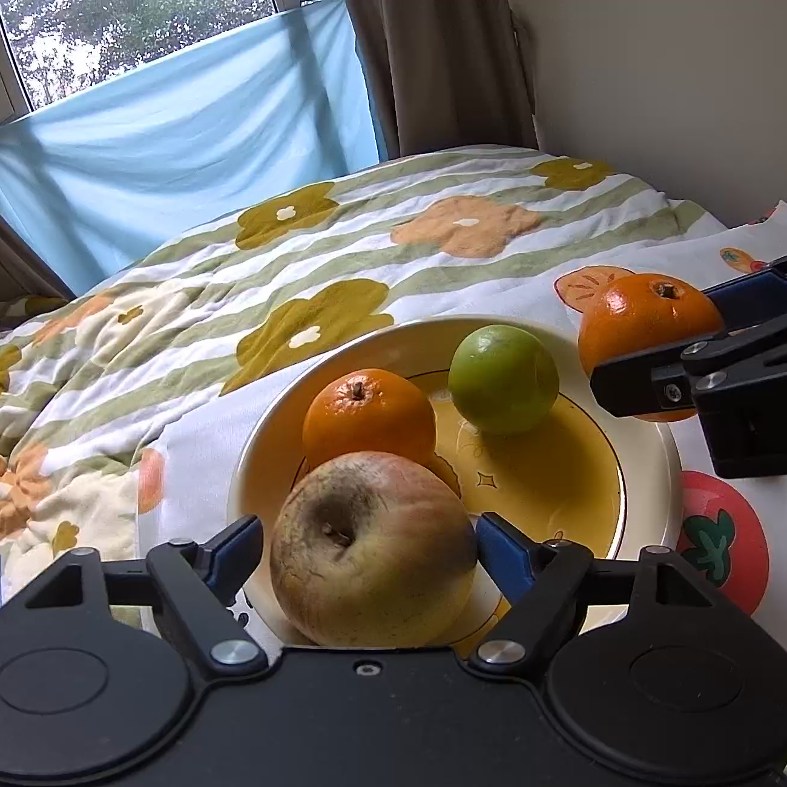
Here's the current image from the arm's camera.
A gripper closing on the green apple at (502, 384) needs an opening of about 0.052 meters.
